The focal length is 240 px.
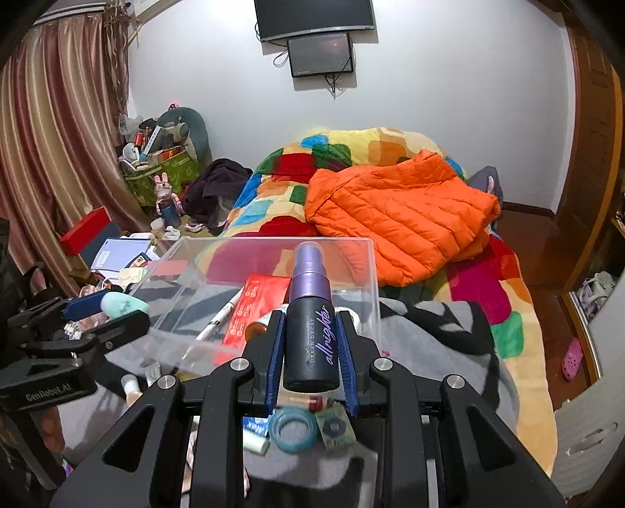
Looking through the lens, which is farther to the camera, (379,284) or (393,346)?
(379,284)

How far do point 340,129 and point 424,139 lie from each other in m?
0.87

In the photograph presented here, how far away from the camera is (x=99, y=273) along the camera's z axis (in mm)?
658

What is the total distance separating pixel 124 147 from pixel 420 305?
7.319 ft

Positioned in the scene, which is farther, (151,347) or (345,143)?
(345,143)

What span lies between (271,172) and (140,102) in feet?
6.07

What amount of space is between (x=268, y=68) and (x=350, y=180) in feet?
4.43

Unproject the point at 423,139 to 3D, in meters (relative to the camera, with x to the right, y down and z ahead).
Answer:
(0.436, -0.451, 0.751)

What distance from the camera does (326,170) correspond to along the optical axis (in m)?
0.73

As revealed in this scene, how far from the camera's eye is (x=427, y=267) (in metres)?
0.40

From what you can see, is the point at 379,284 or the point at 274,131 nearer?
the point at 379,284

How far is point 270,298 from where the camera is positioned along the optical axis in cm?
26.8

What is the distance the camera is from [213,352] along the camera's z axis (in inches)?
6.49

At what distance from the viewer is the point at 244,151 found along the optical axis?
5.504ft

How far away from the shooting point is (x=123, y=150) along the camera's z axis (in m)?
1.41

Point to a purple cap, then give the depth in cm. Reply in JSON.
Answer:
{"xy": [310, 277], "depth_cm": 12.7}

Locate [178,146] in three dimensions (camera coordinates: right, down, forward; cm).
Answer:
(-96.9, -84.7, 148.6)

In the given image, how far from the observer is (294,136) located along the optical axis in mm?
1563
